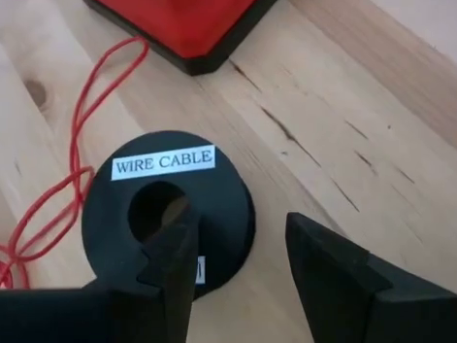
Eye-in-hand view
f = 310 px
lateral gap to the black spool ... Left by 4 cm
